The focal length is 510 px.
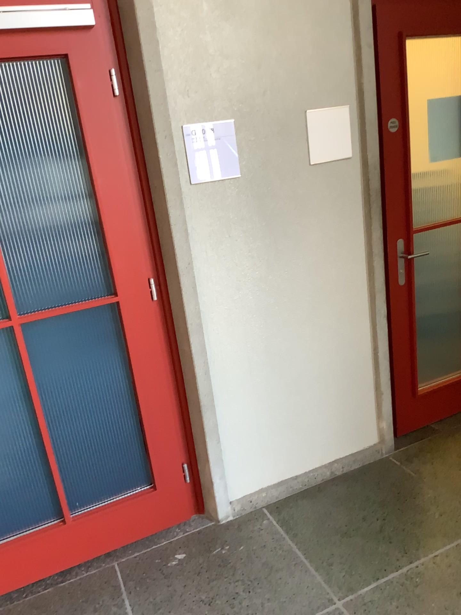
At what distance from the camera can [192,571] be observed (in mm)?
2061

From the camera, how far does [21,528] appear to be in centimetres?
205

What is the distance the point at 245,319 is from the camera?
219cm

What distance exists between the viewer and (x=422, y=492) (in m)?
2.31

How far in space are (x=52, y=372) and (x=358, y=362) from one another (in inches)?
55.4

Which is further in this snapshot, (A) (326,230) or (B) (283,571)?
(A) (326,230)

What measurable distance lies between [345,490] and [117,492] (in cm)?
105

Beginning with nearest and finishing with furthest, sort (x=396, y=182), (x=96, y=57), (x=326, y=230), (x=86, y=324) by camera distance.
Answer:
(x=96, y=57)
(x=86, y=324)
(x=326, y=230)
(x=396, y=182)

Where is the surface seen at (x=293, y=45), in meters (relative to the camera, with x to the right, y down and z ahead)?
(0.25, -1.01, 2.03)

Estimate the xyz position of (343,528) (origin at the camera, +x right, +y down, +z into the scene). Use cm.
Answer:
(48, 97, 217)

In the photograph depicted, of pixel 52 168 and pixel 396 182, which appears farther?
pixel 396 182

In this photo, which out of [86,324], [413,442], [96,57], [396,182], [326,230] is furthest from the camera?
[413,442]

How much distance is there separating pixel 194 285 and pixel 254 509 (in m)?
1.10

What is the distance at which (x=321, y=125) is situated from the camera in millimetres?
2148

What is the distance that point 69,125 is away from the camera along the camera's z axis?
6.00 feet

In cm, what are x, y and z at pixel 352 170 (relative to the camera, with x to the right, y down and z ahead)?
(55, -58, 226)

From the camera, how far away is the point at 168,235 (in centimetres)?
199

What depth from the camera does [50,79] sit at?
1.76 meters

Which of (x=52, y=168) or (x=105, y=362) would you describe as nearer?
(x=52, y=168)

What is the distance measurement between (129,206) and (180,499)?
1.33m

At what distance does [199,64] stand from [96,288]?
0.93 metres

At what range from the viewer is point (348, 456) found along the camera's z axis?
2.58 m

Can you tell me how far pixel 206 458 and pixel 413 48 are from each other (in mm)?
2100
